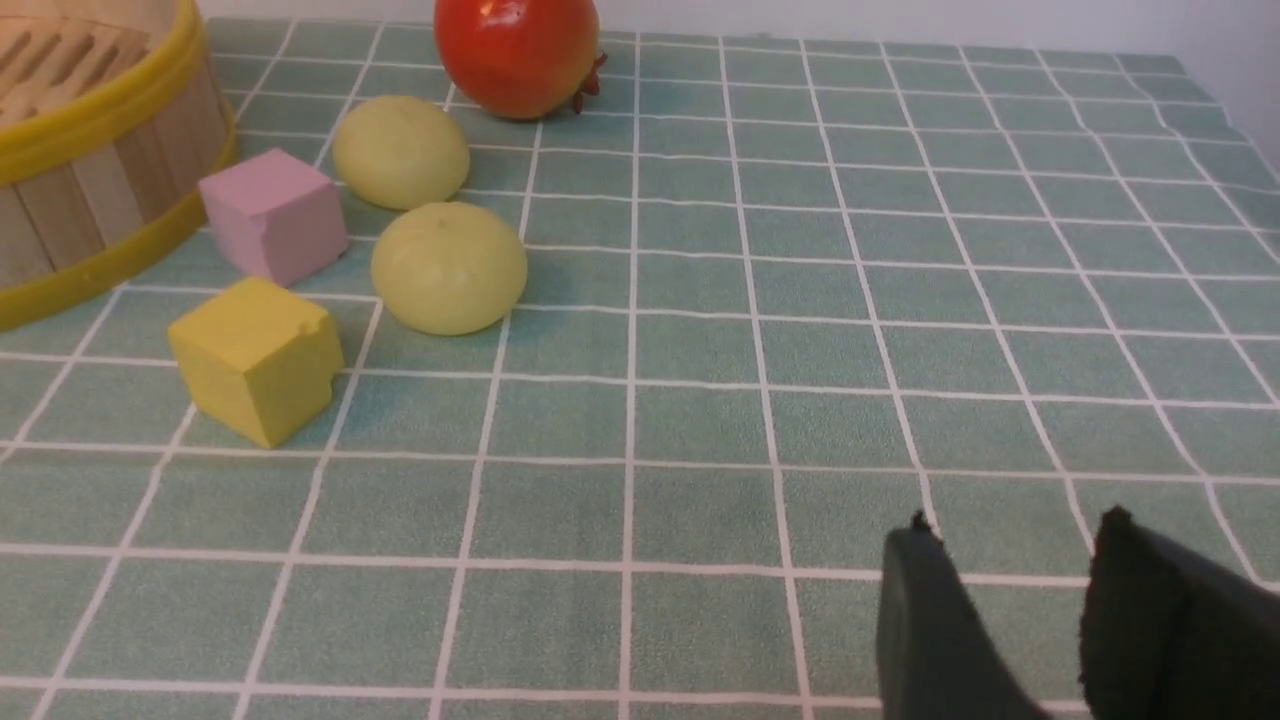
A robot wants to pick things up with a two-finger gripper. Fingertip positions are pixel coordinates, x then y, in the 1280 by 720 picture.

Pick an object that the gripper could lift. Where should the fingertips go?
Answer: [[362, 345], [538, 249]]

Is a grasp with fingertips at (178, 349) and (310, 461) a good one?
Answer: Yes

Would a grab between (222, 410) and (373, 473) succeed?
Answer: No

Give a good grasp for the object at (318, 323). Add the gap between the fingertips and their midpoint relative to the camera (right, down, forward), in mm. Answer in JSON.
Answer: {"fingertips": [[131, 441], [396, 339]], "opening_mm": 88, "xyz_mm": [-130, 3, 305]}

